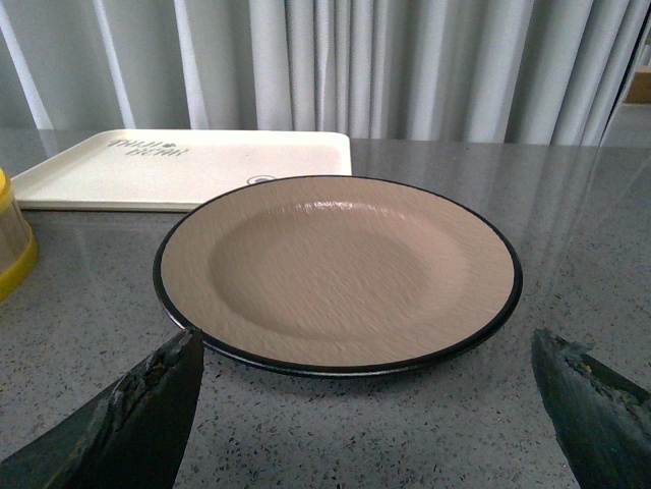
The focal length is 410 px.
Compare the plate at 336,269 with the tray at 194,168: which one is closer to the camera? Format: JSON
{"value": "plate"}

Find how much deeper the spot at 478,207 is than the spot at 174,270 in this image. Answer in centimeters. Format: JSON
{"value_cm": 19.7}

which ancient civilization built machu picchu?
the inca built machu picchu in the 15th century.

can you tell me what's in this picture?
a beige plate with a black rim sits on a speckled grey surface between two dark gripper fingers, with a cream tray, part of a yellow-trimmed object and pale curtains behind it.

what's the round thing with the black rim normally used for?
serving or eating food

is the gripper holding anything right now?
no, its fingers are open and not holding anything.

